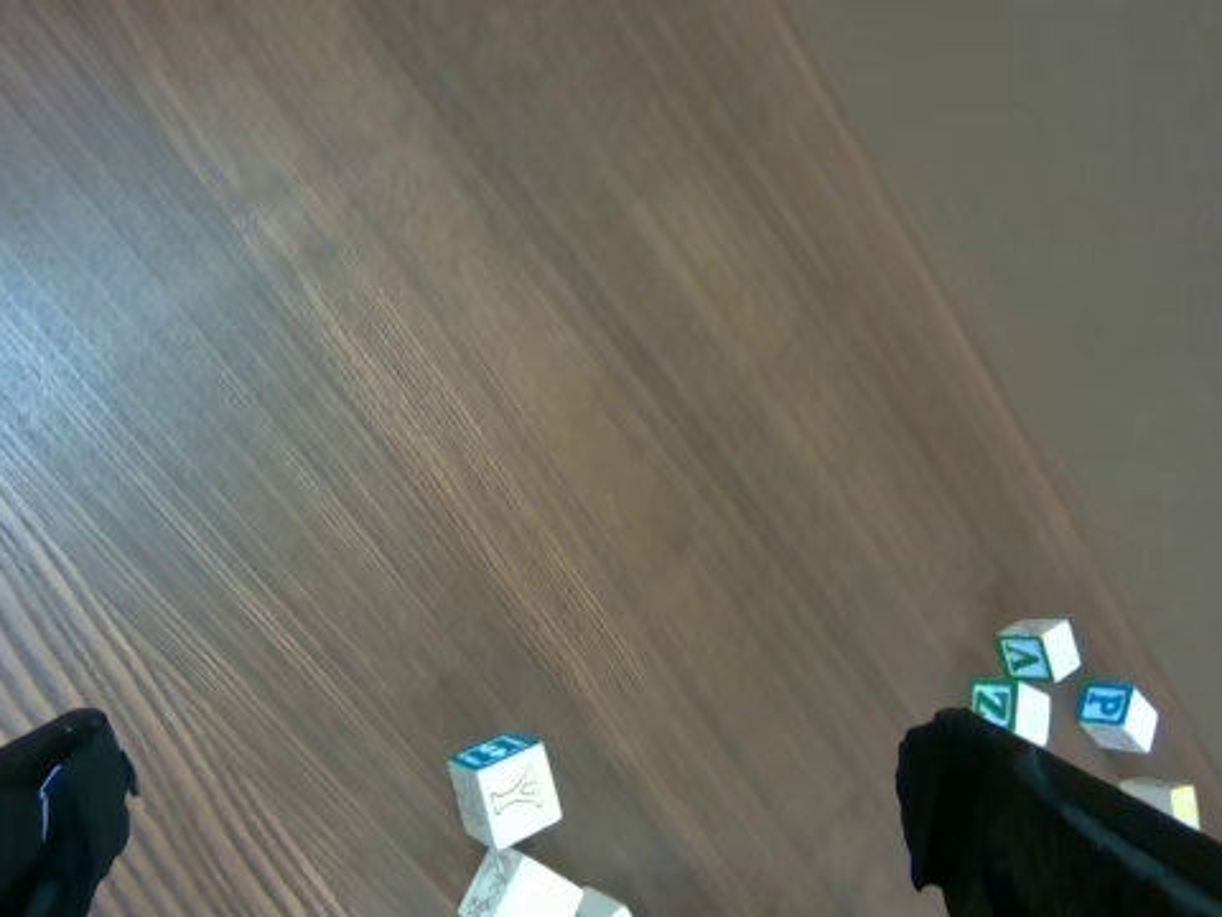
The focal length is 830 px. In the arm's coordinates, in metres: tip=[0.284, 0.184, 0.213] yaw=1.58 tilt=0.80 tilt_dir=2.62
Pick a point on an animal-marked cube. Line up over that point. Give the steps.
Animal-marked cube: pixel (500, 773)
Spot straight below the gripper: (221, 672)
Gap right in the image ≈ 0.097 m
Gap up in the image ≈ -0.036 m
Image right, in the arm's axes = (cos(yaw), sin(yaw)) = (cos(1.58), sin(1.58)) = (-0.009, 1.000)
Image up, in the arm's axes = (-sin(yaw), cos(yaw)) = (-1.000, -0.009)
Move = gap right × image right + gap up × image up = 0.097 × (-0.009, 1.000) + (-0.036) × (-1.000, -0.009) = (0.035, 0.097) m
Target = tip + move = (0.284, 0.184) + (0.035, 0.097) = (0.319, 0.281) m
Length of the move = √(0.035² + 0.097²) = 0.103 m
Already lined up (within 0.02 m)? 0.103 ≥ 0.02, so no
